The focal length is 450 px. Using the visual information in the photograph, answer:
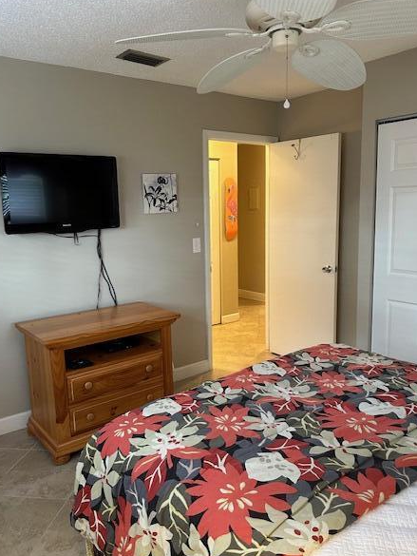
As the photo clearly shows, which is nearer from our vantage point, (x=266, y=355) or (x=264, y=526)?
(x=264, y=526)

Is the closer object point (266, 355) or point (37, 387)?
point (37, 387)

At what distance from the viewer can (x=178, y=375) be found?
392 cm

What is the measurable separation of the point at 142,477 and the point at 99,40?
2.32m

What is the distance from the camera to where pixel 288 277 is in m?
4.24

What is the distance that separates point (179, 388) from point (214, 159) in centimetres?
301

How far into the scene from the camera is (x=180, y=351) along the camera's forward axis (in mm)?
3920

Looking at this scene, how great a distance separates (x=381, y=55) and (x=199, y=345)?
2665mm

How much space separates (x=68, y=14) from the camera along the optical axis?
7.21ft

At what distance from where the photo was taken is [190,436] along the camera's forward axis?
163cm

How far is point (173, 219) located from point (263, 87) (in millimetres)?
1325

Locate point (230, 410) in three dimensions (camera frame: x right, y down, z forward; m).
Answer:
(0.09, 0.54, 1.82)

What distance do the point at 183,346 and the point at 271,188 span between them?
170 centimetres

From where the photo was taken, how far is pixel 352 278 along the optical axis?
378 centimetres

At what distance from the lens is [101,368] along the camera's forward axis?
109 inches

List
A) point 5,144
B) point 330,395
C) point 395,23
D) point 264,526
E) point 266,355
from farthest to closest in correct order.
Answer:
1. point 266,355
2. point 5,144
3. point 330,395
4. point 395,23
5. point 264,526

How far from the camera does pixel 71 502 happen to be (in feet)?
7.68

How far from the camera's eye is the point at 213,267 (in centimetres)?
573

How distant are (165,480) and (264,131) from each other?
11.6ft

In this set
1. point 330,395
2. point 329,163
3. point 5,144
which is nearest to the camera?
point 330,395

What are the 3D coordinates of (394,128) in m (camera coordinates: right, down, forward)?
(1.28, -1.03, 3.07)

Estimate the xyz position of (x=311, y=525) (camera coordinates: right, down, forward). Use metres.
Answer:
(0.27, 0.65, 1.18)
